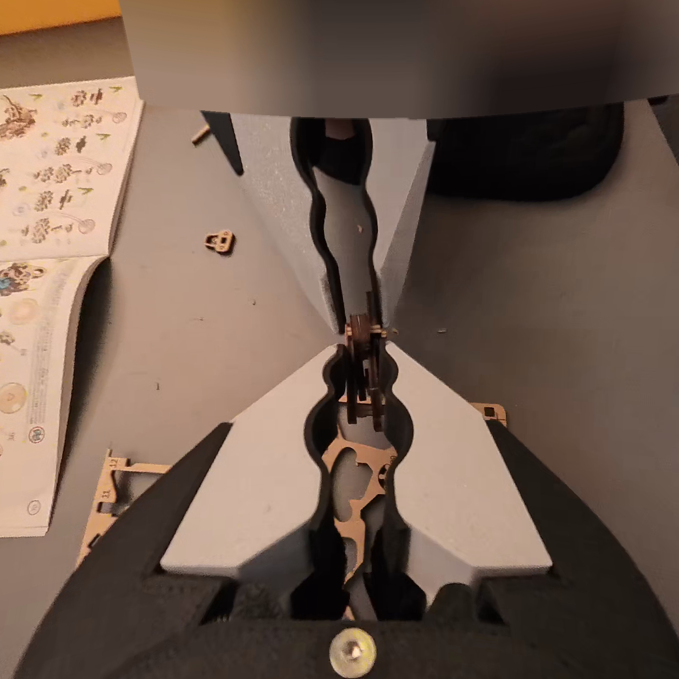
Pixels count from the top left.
- pixel 296,538 vs pixel 79,83 nearer: pixel 296,538
- range pixel 289,370 to pixel 493,396: 10.0 centimeters
- which nearer pixel 493,396 vs pixel 258,543: pixel 258,543
- camera-to-pixel 253,394 distance: 19.3 centimeters
